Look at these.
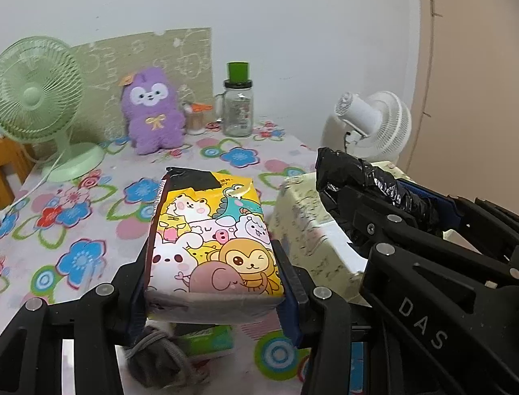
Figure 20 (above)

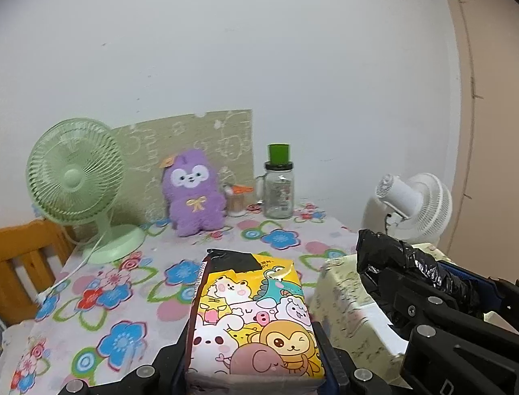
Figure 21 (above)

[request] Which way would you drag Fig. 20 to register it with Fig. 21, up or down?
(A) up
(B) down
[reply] B
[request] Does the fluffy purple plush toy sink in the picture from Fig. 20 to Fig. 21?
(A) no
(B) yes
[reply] B
